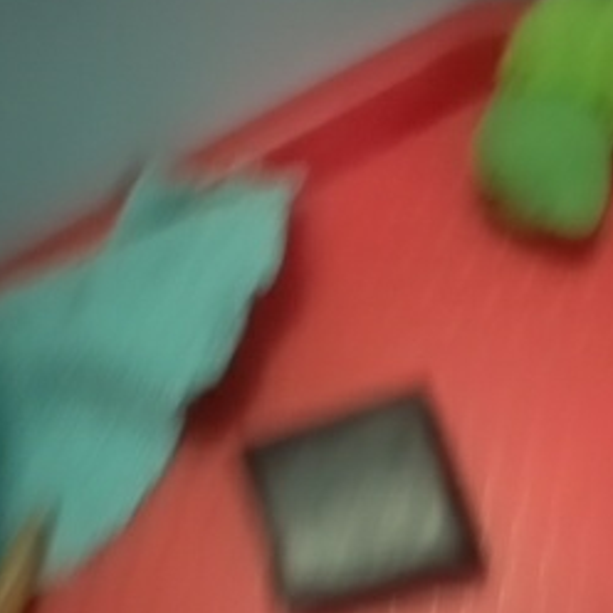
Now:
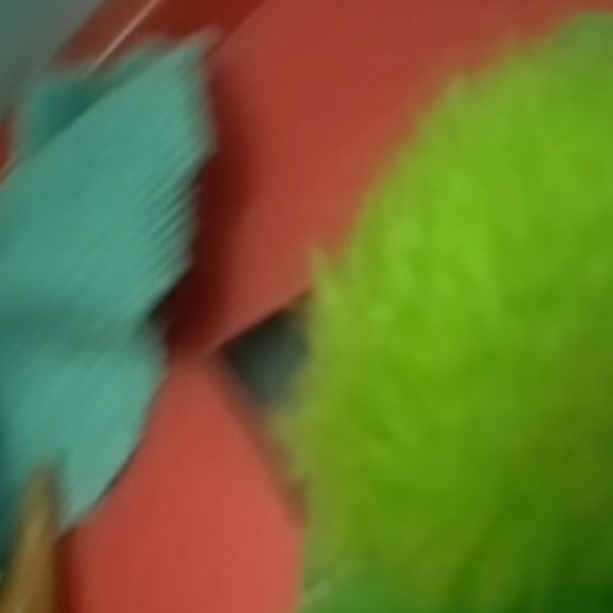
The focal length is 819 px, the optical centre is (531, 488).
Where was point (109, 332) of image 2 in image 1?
[148, 408]
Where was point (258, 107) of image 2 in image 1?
[322, 255]
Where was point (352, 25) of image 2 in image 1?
[417, 211]
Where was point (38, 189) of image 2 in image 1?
[118, 274]
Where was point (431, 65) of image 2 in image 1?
[477, 257]
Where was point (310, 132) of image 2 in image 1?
[362, 286]
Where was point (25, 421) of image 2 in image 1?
[37, 471]
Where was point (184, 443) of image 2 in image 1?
[179, 524]
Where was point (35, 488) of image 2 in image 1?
[27, 534]
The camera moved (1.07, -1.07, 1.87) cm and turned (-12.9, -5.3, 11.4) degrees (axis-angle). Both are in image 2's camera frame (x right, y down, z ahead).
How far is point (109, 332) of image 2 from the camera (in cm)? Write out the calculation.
Same point in image 1: (148, 408)
Lens distortion: too large to triangulate
Depth ≈ 17.2 cm
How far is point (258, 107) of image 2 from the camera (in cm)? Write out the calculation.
Same point in image 1: (322, 255)
Lens distortion: too large to triangulate
Depth ≈ 18.4 cm
